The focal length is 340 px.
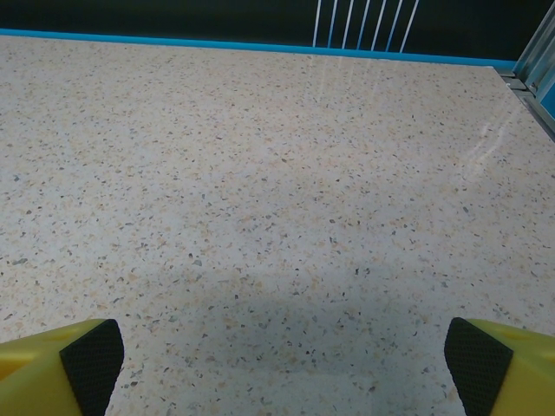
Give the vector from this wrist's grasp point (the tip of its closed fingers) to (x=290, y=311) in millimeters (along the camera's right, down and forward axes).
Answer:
(5, 20, 91)

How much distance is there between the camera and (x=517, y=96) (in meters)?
0.35

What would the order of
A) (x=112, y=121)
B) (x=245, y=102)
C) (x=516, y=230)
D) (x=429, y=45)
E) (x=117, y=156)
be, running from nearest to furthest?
(x=516, y=230)
(x=117, y=156)
(x=112, y=121)
(x=245, y=102)
(x=429, y=45)

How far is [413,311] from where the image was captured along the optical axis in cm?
18.8

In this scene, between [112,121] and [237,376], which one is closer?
[237,376]

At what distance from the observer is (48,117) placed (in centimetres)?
28.1

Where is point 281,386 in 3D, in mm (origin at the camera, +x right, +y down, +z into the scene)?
(1, 83, 160)

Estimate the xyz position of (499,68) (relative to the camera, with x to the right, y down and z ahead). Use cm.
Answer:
(27.6, -17.8, 41.9)

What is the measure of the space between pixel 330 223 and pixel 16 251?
0.630ft

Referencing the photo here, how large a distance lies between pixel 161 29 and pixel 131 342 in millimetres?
377

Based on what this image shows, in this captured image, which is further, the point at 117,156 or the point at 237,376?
the point at 117,156

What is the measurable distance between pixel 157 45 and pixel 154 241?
270mm

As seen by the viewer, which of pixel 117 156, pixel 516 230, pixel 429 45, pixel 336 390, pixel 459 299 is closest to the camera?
pixel 336 390

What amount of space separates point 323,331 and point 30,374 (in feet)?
0.46

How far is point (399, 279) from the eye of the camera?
202 mm

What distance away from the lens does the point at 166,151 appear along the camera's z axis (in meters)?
0.26

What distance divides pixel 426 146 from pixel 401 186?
0.06 meters

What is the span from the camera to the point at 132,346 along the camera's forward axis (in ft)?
0.55

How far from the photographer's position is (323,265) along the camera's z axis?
0.20 metres

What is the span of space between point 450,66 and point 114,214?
385 millimetres

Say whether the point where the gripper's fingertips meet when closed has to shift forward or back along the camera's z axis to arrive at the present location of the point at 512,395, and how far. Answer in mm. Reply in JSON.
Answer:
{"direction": "back", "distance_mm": 25}

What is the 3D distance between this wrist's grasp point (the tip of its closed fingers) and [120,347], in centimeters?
4.6

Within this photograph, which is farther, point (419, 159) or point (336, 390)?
point (419, 159)

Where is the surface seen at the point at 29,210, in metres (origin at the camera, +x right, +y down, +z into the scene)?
(-0.162, -0.001, 0.218)

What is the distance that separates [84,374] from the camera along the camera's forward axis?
0.256 ft

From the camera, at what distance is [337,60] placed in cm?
37.7

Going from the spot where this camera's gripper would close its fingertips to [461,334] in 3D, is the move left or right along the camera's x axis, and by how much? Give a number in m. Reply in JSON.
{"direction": "right", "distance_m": 0.046}
